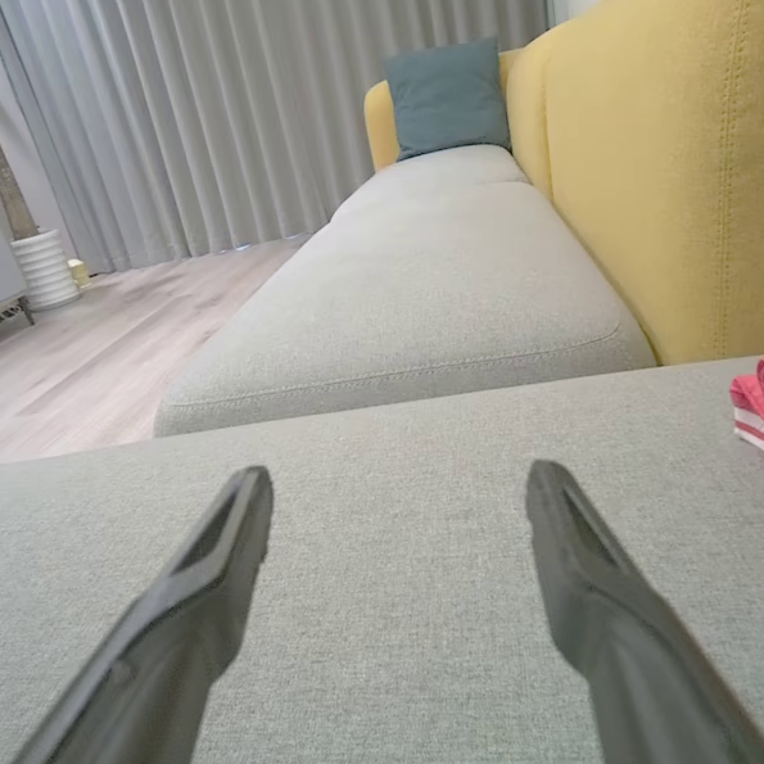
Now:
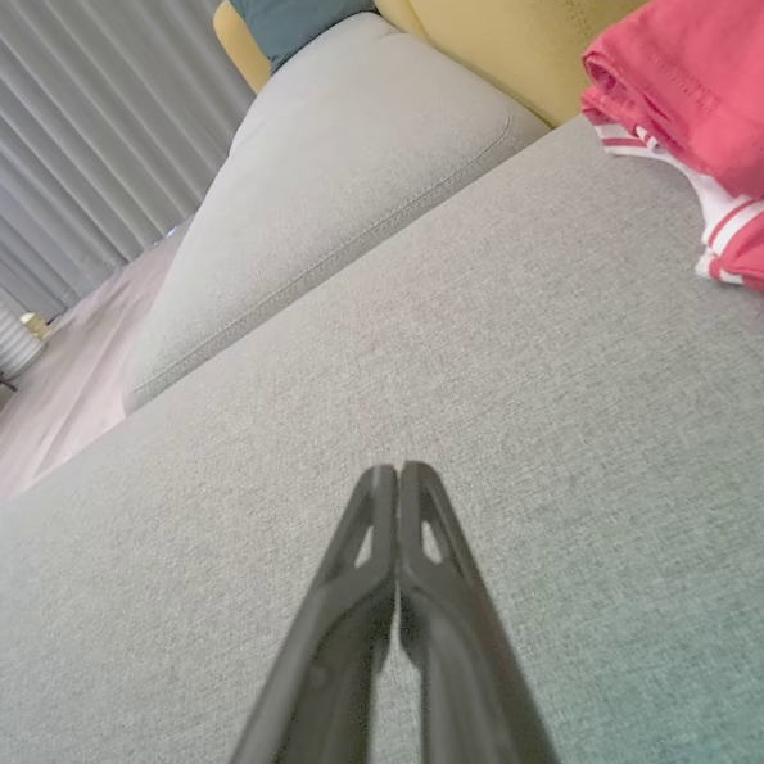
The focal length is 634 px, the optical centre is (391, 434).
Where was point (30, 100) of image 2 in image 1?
[173, 83]
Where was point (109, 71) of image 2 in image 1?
[255, 91]
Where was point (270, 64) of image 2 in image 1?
[399, 152]
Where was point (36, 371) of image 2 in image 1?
[60, 315]
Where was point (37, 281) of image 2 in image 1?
[100, 236]
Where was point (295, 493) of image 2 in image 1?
[356, 636]
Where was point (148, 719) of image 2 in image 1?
out of view
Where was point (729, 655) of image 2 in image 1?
out of view
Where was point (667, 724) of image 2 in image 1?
out of view
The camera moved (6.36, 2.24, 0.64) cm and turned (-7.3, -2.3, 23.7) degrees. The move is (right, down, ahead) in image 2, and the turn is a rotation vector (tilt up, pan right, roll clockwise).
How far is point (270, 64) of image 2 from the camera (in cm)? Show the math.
In image 1: (399, 152)
Lens distortion: small
Corrected for the turn = (399, 152) rotated by (7.3, 2.3, -23.7) degrees = (286, 69)
Disparity in x = 286 − 270 = 16 px
Pixels from centre = 286 − 391 = -105 px
Depth = (focal length × move right − pixels from centre × move ahead) / disparity = (634 × 6.36 − (-105) × 0.64) / 16 = (4032.24 − (-67.2)) / 16 = 4099.44 / 16 = 256.2 cm
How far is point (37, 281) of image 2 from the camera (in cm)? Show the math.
In image 1: (100, 236)
Lens distortion: small
Corrected for the turn = (100, 236) rotated by (7.3, 2.3, -23.7) degrees = (48, 284)
Disparity in x = 48 − 37 = 11 px
Pixels from centre = 48 − 391 = -343 px
Depth = (focal length × move right − pixels from centre × move ahead) / disparity = (634 × 6.36 − (-343) × 0.64) / 11 = (4032.24 − (-219.52)) / 11 = 4251.76 / 11 = 386.5 cm
